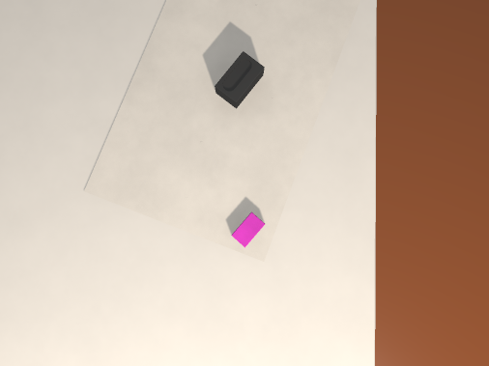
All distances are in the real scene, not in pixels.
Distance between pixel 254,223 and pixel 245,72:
22.4cm
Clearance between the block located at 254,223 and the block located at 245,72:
16.1cm
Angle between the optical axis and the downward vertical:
5 degrees
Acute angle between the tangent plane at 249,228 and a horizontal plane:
0 degrees
